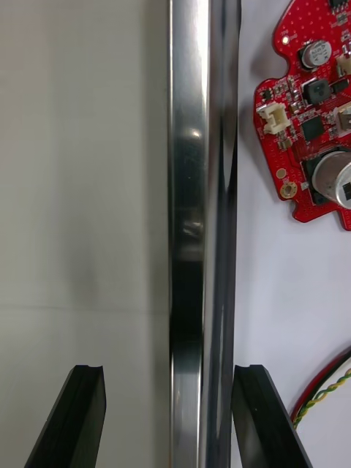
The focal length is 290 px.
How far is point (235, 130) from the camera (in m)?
0.097
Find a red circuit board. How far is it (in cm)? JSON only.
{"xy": [300, 25], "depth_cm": 8.2}
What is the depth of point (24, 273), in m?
0.121
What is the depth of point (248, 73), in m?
0.095
